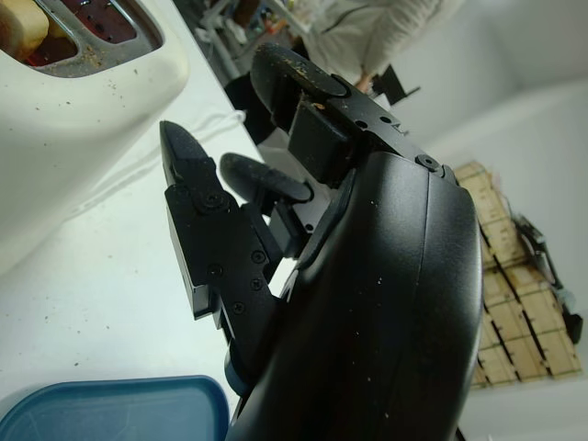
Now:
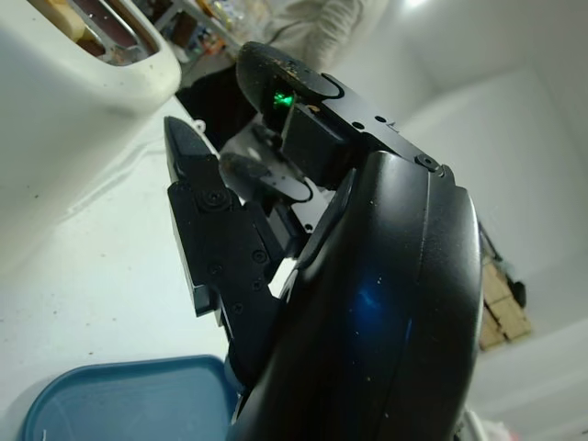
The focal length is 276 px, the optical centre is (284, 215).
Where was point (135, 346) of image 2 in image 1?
[127, 359]
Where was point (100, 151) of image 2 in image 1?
[56, 179]
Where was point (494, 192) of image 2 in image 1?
[566, 211]
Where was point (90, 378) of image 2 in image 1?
[71, 393]
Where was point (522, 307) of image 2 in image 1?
[574, 343]
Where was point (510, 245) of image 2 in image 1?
[574, 273]
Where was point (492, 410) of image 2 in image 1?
out of view
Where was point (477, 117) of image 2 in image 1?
[559, 123]
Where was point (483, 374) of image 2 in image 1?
[515, 405]
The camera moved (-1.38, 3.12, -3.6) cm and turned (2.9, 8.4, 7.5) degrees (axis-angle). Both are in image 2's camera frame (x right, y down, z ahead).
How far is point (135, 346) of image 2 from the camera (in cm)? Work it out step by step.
In image 1: (127, 359)
Lens distortion: small
Corrected for the turn = (127, 359) rotated by (-2.9, -8.4, -7.5) degrees = (87, 418)
Disparity in y = 418 - 346 = 72 px
Pixels from centre = 418 - 215 = 203 px
Depth = (focal length * move down - pixels from centre * move ahead) / disparity = (276 * 3.12 - 203 * (-3.6)) / 72 = (861.12 - (-730.8)) / 72 = 1591.92 / 72 = 22.1 cm
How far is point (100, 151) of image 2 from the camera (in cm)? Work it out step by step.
In image 1: (56, 179)
Lens distortion: small
Corrected for the turn = (56, 179) rotated by (-2.9, -8.4, -7.5) degrees = (-24, 226)
Disparity in x = -24 - 100 = -124 px
Pixels from centre = -24 - 284 = -308 px
Depth = (focal length * move right - pixels from centre * move ahead) / disparity = (276 * (-1.38) - (-308) * (-3.6)) / (-124) = (-380.88 - 1108.8) / (-124) = -1489.68 / (-124) = 12.0 cm
